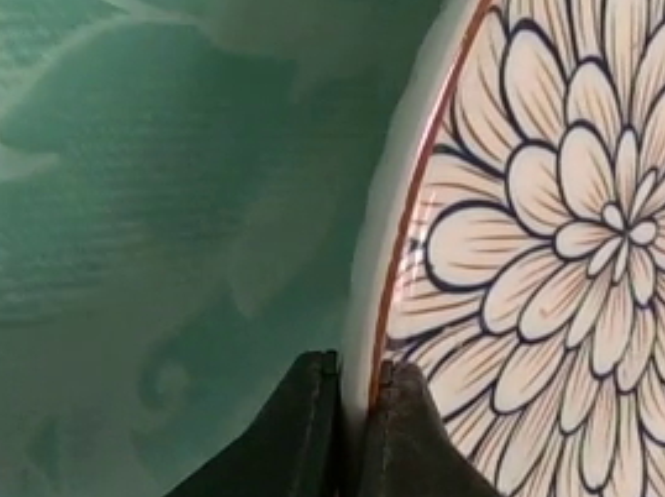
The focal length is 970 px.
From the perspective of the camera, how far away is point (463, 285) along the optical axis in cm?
17.4

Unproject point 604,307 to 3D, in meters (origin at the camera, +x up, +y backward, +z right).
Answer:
(-0.013, -0.210, 0.060)

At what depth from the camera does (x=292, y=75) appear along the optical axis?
17.3cm

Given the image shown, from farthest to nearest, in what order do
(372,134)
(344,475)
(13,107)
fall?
1. (372,134)
2. (13,107)
3. (344,475)

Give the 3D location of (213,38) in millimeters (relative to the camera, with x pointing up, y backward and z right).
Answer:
(34, -160, -19)

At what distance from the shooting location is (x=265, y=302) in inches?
7.44

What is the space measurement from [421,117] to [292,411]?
0.039 metres

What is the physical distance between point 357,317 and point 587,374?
11.1 cm

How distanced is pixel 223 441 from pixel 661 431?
0.115 metres

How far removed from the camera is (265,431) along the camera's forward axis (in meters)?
0.109

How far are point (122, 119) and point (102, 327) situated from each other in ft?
0.117

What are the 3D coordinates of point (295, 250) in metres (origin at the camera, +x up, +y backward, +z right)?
(-0.001, -0.189, -0.007)

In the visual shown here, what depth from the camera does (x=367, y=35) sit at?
0.594 feet

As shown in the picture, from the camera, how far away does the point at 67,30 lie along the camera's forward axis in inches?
5.62

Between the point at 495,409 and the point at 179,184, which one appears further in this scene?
the point at 495,409

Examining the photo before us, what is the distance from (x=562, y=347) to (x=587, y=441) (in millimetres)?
34

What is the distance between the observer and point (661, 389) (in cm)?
23.9

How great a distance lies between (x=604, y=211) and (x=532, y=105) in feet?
0.126

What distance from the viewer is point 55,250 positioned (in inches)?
6.09

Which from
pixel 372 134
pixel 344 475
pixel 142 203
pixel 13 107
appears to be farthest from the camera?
pixel 372 134

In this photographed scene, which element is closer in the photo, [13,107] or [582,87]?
[13,107]

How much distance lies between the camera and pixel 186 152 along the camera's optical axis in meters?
0.164

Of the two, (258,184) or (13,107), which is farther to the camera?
(258,184)
